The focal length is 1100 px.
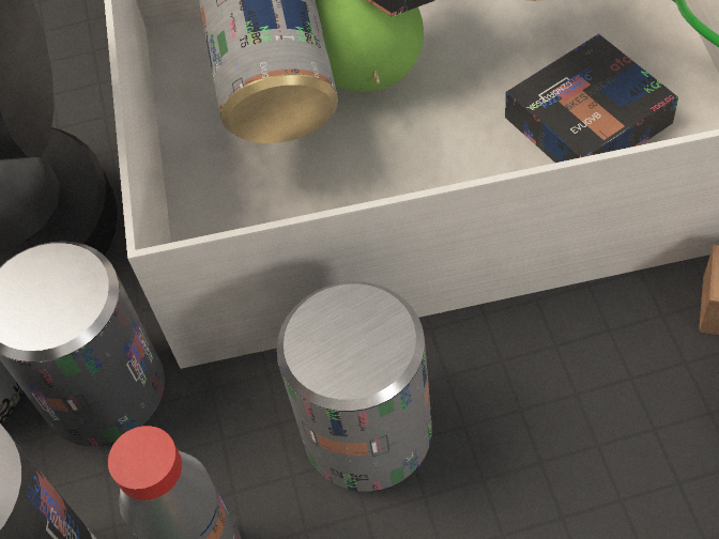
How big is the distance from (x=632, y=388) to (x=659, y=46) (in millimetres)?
276

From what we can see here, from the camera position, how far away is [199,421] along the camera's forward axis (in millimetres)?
652

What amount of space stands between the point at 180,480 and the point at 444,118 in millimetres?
357

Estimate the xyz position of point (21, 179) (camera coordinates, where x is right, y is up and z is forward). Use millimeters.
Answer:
(-201, 54, 664)

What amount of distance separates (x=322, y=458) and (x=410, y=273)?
11.9 centimetres

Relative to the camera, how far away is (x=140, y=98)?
2.371ft

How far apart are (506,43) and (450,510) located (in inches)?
14.02

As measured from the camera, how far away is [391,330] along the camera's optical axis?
21.54 inches

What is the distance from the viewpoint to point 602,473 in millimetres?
611

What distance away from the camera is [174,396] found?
0.66 m

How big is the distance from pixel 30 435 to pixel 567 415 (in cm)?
31.6

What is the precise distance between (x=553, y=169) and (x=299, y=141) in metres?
0.23

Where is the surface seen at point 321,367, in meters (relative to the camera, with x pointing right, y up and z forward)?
(-0.019, -0.048, 0.539)

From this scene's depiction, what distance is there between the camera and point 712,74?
76.2 cm

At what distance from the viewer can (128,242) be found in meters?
0.58

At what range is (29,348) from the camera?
0.56 meters

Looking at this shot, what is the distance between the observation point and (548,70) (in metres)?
0.74

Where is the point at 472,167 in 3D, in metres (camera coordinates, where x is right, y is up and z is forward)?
(0.076, 0.068, 0.735)
